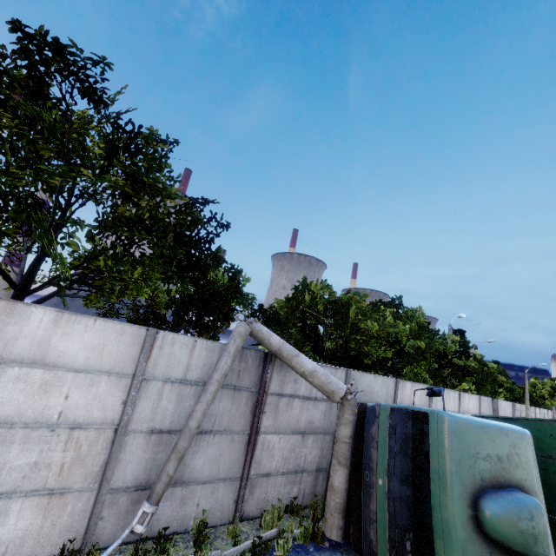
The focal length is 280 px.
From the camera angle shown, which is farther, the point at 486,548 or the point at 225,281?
the point at 225,281

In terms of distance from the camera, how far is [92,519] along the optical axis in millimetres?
4691

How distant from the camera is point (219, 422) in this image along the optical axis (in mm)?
6203

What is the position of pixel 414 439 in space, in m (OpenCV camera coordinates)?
(3.11, 3.66, 6.31)

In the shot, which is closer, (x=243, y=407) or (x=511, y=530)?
(x=511, y=530)

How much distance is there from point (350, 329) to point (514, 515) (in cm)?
812

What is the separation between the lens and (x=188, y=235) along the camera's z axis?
29.1 feet

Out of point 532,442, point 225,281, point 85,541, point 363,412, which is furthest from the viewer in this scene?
point 225,281

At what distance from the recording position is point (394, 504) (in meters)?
5.21

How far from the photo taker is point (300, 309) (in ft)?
36.8

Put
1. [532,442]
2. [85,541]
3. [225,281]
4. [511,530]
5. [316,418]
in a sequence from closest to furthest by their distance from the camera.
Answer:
[511,530], [85,541], [532,442], [316,418], [225,281]

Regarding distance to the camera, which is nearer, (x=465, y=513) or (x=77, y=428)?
(x=465, y=513)

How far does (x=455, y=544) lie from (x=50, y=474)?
6425 millimetres

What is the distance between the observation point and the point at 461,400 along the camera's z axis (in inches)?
534

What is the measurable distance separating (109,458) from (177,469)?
4.41 feet

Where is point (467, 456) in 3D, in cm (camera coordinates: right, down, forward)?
(320, 301, 468)

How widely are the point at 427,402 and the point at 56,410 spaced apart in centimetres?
1256

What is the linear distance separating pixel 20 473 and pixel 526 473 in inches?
323

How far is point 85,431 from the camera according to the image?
4824 millimetres

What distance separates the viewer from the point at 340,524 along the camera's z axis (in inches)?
234

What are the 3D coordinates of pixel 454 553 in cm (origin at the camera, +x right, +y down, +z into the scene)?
(266, 415, 418)

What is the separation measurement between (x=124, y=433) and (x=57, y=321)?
7.67 ft

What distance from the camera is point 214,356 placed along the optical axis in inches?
247
